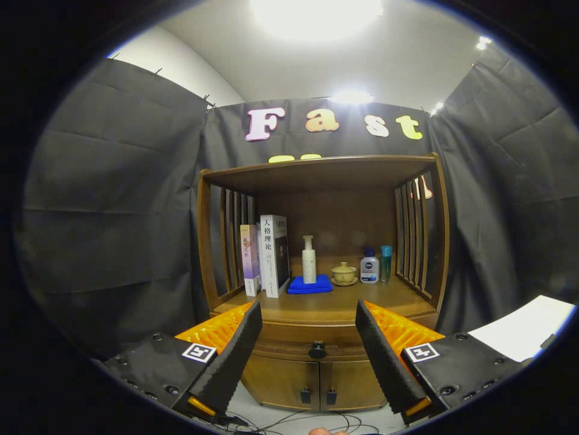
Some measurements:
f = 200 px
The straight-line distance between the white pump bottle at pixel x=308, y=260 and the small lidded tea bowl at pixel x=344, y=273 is 5 in.
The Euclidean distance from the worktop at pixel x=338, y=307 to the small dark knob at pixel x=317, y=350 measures 6 in.
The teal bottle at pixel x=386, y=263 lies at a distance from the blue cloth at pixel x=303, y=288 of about 11 in.
